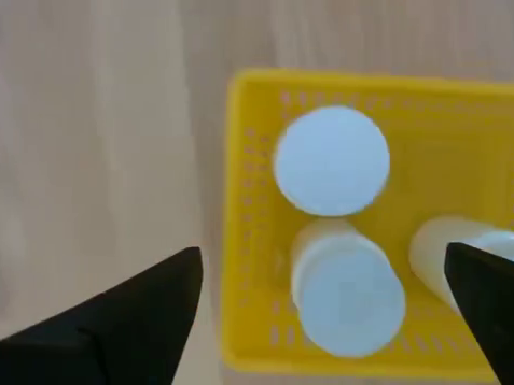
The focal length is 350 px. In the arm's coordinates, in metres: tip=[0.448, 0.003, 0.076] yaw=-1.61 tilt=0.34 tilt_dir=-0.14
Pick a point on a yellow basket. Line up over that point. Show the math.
Yellow basket: at (394, 214)
Spot straight below the gripper: (319, 252)
Error right in the image ~ 0.049 m
Error up in the image ~ 0.008 m
Image right, in the arm's axes = (cos(yaw), sin(yaw)) = (cos(-1.61), sin(-1.61)) = (-0.039, -0.999)
Image up, in the arm's axes = (-sin(yaw), cos(yaw)) = (0.999, -0.039)
Move = error right * image right + error up * image up = 0.049 * (-0.039, -0.999) + 0.008 * (0.999, -0.039) = (0.006, -0.049) m
New position = tip + move = (0.448, 0.003) + (0.006, -0.049) = (0.454, -0.046) m
Distance to move = sqrt(0.006**2 + (-0.049)**2) = 0.049 m
Already lined up (within 0.02 m)? 0.049 >= 0.02, so no
